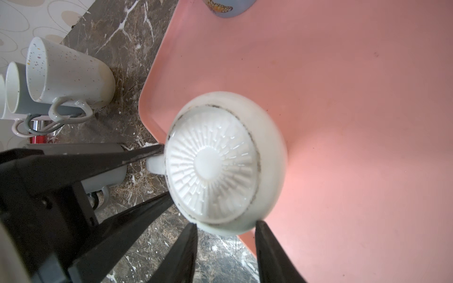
left or right: which way does the white handle at column 81, row 103 go to reach the pink tray at column 345, row 67?
Answer: Right
I need the image direction: is the blue mug at column 222, row 10 up or down from the pink tray at column 345, row 67 in this shot?
Answer: Up
Would going 9 cm forward leave the gripper's fingertips short of the white handle at column 81, row 103? Reply YES or NO.
Answer: YES
Would carrying the blue mug at column 222, row 10 to the white handle at column 81, row 103 move it farther from the camera or closer to the camera?
Answer: Farther
Which way along the image's horizontal axis does the blue mug at column 222, row 10 need to go to meet the white handle at column 81, row 103? Reply with left or right.
Answer: Left
in terms of distance from the camera, is the pink tray at column 345, row 67 farther or closer than the white handle at column 81, row 103?
Answer: Closer
